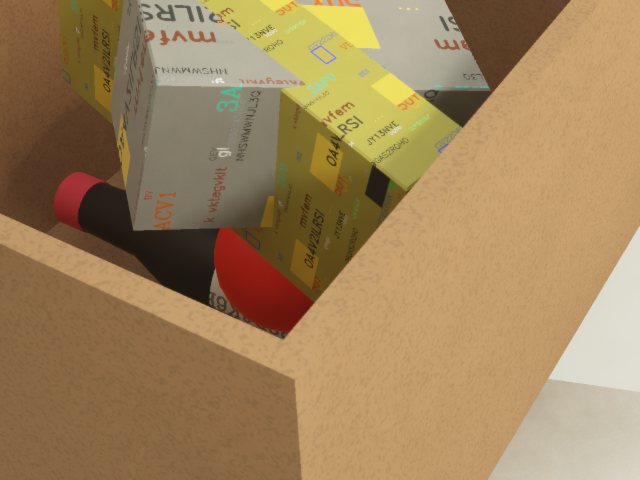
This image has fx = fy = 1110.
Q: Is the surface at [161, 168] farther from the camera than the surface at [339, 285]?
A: yes
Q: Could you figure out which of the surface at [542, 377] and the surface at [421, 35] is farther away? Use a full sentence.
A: In terms of distance to the camera, between the surface at [542, 377] and the surface at [421, 35] the larger belongs to the surface at [542, 377].
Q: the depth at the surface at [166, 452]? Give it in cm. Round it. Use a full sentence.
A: The distance between the lens and the surface at [166, 452] is 33 cm.
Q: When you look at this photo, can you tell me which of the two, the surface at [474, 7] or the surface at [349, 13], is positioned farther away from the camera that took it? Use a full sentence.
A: Between the surface at [474, 7] and the surface at [349, 13], the more distant from the lens is the surface at [474, 7].
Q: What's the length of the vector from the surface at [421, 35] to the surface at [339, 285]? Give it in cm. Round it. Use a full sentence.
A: A string stretched from the surface at [421, 35] to the surface at [339, 285] would measure 15 cm.
